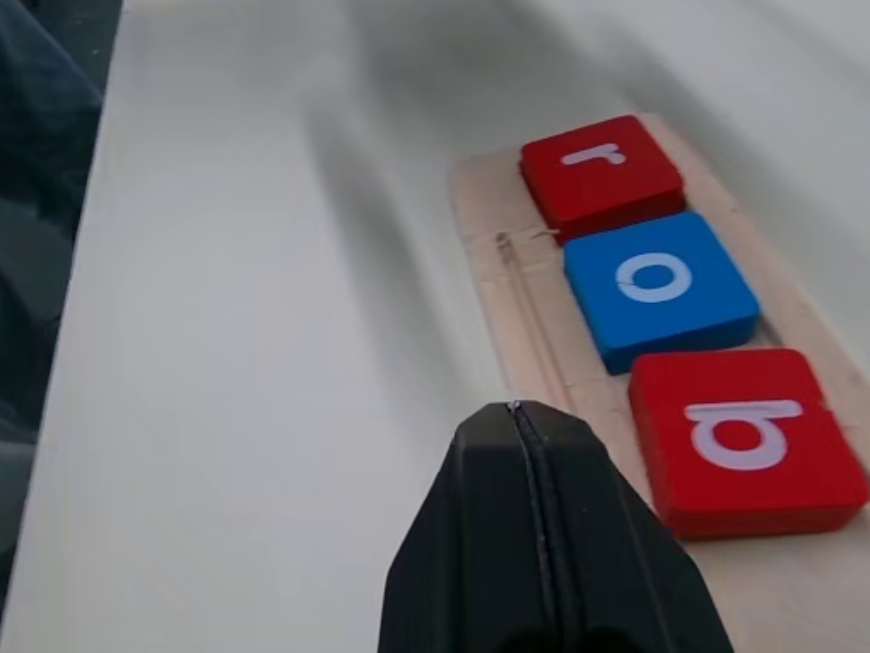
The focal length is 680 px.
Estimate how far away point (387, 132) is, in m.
0.216
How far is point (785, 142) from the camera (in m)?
0.184
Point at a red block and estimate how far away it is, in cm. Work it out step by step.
Position in the image: (749, 457)
Edges: (641, 448), (842, 437)
Size in pixels = sqrt((842 - 641)**2 + (448 - 437)**2) = 201 px
Actual size ~ 3.2 cm
Distance = focal length * actual size / size in pixels = 680 * 3.2 / 201 = 10.8 cm
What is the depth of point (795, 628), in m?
0.105
